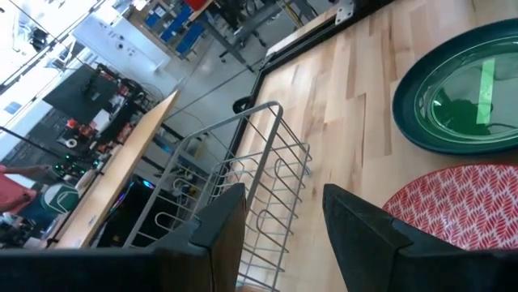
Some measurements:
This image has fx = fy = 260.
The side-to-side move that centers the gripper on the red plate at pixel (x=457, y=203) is 203 mm right.
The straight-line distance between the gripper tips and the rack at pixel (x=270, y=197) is 406 mm.
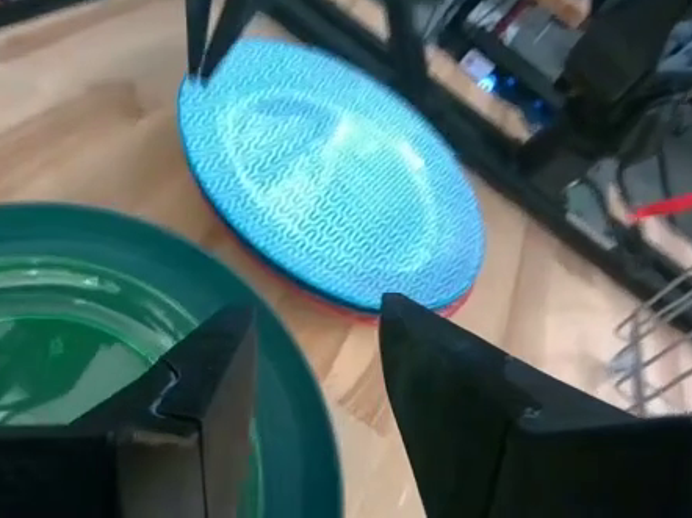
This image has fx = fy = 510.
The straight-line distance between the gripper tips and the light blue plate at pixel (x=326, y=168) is 221 mm.
